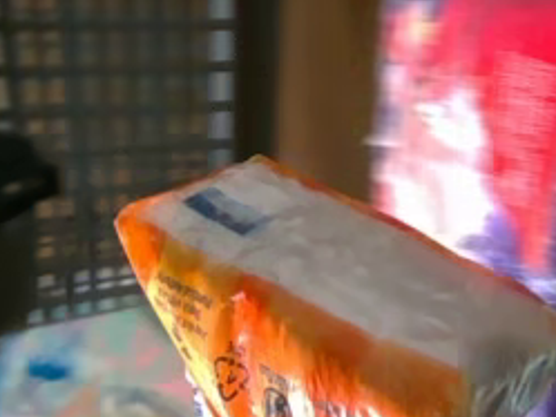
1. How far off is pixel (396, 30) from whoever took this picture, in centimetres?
22.2 cm
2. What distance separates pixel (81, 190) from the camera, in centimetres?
56.9 cm
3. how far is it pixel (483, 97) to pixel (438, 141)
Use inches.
0.8 in
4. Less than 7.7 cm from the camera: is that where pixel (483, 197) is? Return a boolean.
false
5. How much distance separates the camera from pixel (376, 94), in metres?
0.394 m
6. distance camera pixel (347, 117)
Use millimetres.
446 mm
